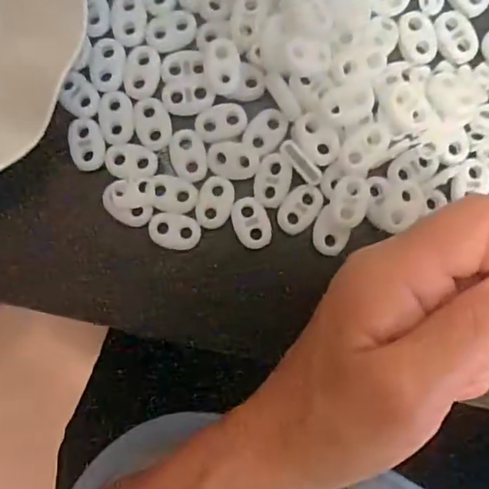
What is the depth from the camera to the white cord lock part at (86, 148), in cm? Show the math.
Opposite edges: (87, 117), (87, 171)
True size across the view ~ 2.3 cm
Apparent size = 171 - 117 = 54 px
Focal length ~ 560 px
Depth = focal length * true size / apparent size = 560 * 2.3 / 54 = 23.9 cm
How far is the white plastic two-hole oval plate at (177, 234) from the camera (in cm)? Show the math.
Opposite edges: (148, 231), (201, 231)
True size across the view ~ 2.3 cm
Apparent size = 201 - 148 = 53 px
Depth = focal length * true size / apparent size = 560 * 2.3 / 53 = 24.3 cm
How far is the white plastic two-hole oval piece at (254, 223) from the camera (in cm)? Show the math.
Opposite edges: (251, 197), (251, 249)
True size across the view ~ 2.2 cm
Apparent size = 249 - 197 = 52 px
Depth = focal length * true size / apparent size = 560 * 2.2 / 52 = 23.7 cm
